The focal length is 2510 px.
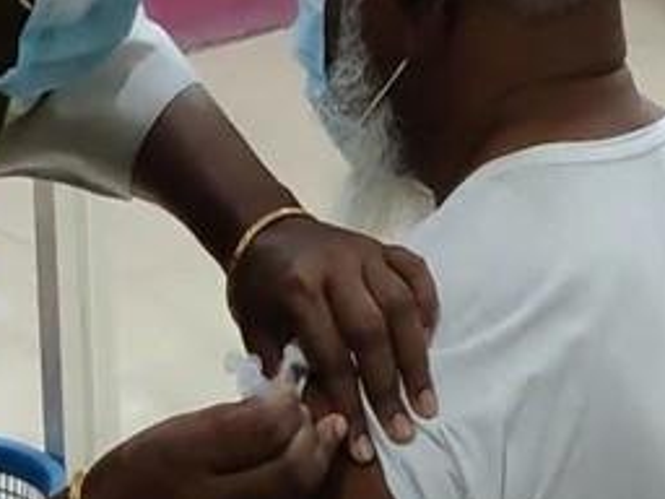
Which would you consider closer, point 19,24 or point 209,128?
point 19,24

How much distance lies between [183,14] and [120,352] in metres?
1.44

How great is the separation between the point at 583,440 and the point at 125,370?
204cm

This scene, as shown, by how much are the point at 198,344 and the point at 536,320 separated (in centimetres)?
211

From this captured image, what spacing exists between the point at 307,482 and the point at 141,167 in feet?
1.90

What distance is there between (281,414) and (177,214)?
0.54 metres

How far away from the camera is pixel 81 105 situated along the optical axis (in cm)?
190

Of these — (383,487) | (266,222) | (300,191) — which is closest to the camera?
(383,487)

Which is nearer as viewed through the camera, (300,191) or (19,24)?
(19,24)

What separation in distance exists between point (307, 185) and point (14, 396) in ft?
2.69

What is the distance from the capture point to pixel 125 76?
6.25 ft

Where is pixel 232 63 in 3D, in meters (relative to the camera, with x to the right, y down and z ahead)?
(-0.19, -0.35, 4.78)

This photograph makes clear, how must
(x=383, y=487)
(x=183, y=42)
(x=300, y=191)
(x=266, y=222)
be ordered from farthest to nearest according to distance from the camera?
(x=183, y=42) → (x=300, y=191) → (x=266, y=222) → (x=383, y=487)

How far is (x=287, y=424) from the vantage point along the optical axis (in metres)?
1.41

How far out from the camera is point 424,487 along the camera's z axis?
1.43 m

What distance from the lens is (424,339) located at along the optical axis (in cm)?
148

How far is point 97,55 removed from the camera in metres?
1.67

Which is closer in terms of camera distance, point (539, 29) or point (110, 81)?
point (539, 29)

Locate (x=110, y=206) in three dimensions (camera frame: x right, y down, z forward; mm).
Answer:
(-351, -68, 4007)

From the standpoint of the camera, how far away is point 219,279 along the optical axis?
381cm

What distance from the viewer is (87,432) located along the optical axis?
2867 millimetres

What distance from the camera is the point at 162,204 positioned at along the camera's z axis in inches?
77.4

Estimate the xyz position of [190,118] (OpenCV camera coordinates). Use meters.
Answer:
(-0.11, -0.10, 1.92)
